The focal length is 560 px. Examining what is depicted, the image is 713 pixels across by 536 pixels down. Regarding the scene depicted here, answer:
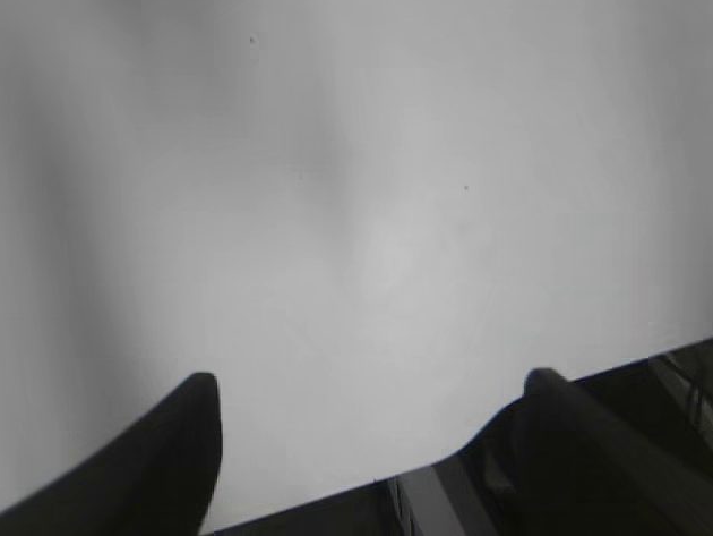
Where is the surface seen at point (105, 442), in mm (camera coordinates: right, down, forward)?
(-139, 97, 316)

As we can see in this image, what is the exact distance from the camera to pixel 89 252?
28.8cm

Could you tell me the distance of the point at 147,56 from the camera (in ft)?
0.874

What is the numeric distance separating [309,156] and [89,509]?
22.7 centimetres

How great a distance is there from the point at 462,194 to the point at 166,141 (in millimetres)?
153

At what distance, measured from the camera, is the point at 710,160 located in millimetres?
298

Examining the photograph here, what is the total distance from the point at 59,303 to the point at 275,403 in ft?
0.413

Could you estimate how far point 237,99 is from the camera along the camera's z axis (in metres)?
0.274

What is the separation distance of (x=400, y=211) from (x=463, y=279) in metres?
0.052

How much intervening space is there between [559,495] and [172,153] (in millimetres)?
239

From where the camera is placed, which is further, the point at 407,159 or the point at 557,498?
the point at 407,159

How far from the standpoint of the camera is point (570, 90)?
0.929 ft

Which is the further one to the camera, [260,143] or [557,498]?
[260,143]

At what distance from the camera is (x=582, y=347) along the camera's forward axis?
321 mm

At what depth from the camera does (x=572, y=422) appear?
0.096 meters

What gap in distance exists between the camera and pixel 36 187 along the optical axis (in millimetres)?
279

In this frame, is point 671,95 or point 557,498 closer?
point 557,498

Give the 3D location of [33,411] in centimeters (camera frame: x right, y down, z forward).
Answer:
(-17.5, 7.8, 30.9)

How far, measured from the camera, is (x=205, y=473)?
0.111m

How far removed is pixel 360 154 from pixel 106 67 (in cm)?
12.9

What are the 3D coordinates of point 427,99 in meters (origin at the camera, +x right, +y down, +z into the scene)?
(0.036, -0.086, 0.280)
